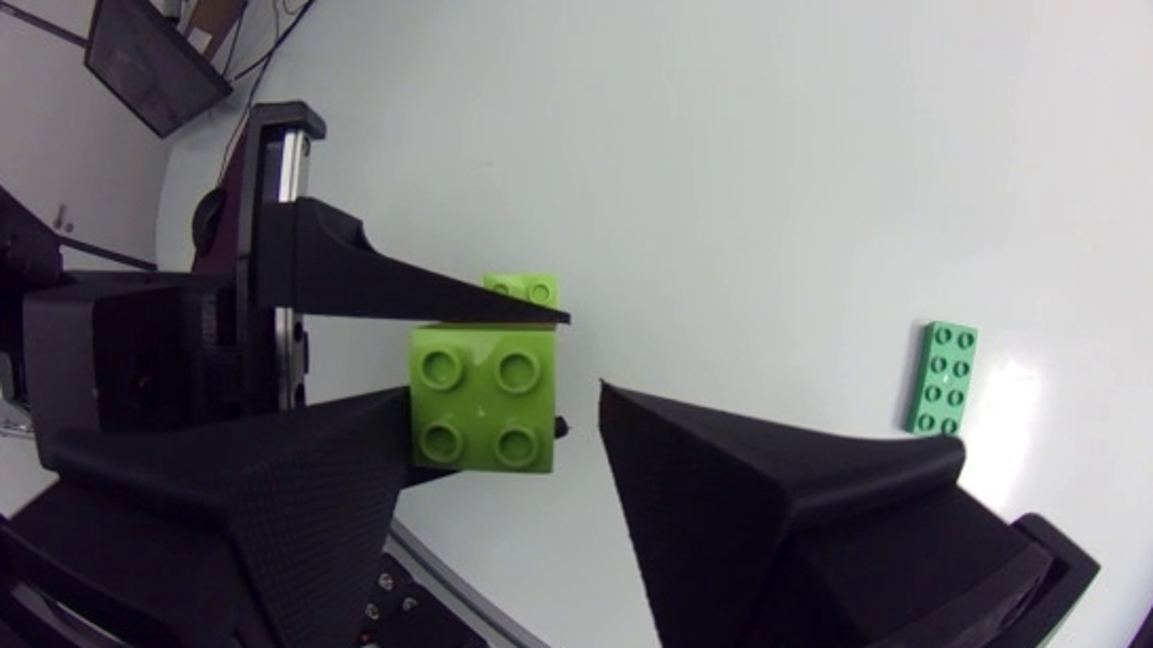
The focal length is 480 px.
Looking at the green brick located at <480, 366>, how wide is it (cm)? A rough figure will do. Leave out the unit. 3
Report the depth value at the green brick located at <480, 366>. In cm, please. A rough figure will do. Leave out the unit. 10
